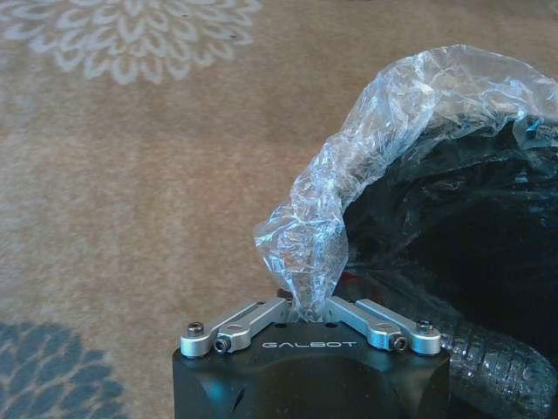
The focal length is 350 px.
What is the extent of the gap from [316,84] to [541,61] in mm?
587

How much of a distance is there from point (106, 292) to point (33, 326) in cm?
8.1

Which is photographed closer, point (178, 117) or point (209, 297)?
point (209, 297)

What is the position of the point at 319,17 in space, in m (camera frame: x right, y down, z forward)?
(0.081, -0.402, 0.697)

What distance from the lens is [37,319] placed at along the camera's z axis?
15.27 inches

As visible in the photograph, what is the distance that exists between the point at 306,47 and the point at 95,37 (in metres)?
0.368

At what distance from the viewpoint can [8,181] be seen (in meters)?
0.442

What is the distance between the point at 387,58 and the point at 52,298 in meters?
0.700

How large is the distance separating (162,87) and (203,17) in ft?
0.606

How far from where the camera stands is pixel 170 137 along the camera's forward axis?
20.34 inches

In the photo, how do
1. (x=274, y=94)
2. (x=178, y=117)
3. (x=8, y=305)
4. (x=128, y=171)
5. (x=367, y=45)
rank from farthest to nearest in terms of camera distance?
(x=367, y=45) → (x=274, y=94) → (x=178, y=117) → (x=128, y=171) → (x=8, y=305)

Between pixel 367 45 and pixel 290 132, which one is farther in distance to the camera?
pixel 367 45

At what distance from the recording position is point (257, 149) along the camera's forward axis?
540 millimetres

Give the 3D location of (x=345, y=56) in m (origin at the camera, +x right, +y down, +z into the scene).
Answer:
(0.128, -0.309, 0.667)

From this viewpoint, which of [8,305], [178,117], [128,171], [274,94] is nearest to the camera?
[8,305]

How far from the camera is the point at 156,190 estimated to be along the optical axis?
47.9 centimetres

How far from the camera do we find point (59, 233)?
42.9 cm

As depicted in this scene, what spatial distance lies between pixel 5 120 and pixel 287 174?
40.3 cm

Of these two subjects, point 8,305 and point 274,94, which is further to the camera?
point 274,94

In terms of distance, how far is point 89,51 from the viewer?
0.548m

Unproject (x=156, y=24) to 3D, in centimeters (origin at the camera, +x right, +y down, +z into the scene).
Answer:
(-21.8, -33.4, 59.9)

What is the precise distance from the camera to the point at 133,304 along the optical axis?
1.363ft

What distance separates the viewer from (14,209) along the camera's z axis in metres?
0.429
